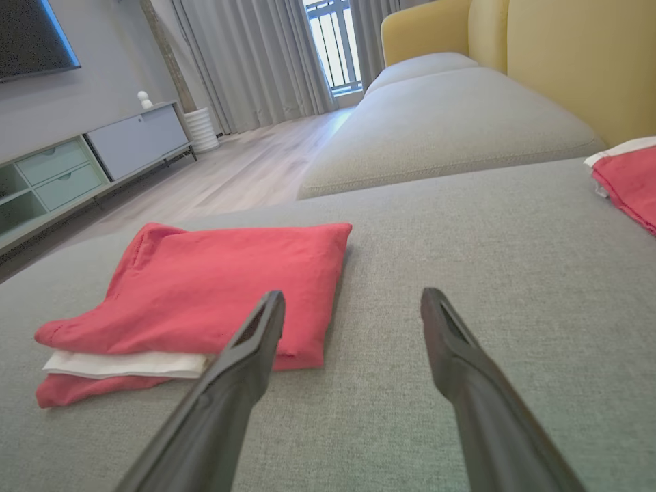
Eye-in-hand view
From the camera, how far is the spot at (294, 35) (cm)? In camera coordinates, the spot at (294, 35) has a depth of 345.5 centimeters.
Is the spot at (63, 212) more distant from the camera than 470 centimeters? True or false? False.
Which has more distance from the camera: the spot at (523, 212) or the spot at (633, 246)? When the spot at (633, 246) and the spot at (523, 212) are compared by camera distance, the farther is the spot at (523, 212).
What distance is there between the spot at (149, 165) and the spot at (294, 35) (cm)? In the real scene, the spot at (149, 165) and the spot at (294, 35) are separated by 197.6 centimeters, point to point.
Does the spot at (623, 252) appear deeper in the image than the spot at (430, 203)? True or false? False.
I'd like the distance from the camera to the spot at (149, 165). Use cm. Relative to the camera, the spot at (149, 165) sits at a depth of 259.5 centimeters.
